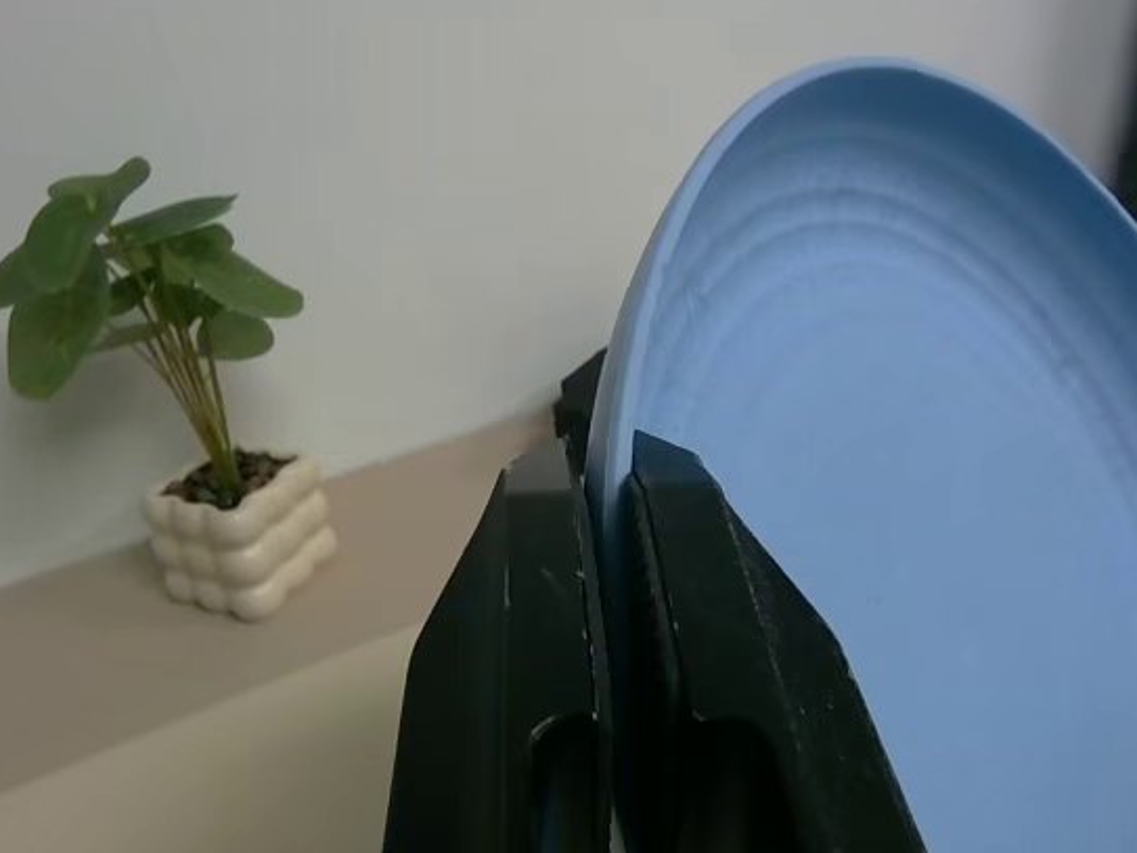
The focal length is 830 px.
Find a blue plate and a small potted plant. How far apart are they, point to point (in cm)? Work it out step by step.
Blue plate: pixel (899, 319), depth ~ 16.2 cm
Small potted plant: pixel (153, 283), depth ~ 49.4 cm
Difference in the image plane ~ 29.6 cm
Depth difference = 49.4 - 16.2 = 33.2 cm
Total distance = sqrt(difference in the image plane**2 + depth difference**2) = sqrt(29.6**2 + 33.2**2) = 44.5 cm
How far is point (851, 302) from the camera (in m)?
0.156
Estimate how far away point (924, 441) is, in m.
0.157
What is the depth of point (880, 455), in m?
0.148
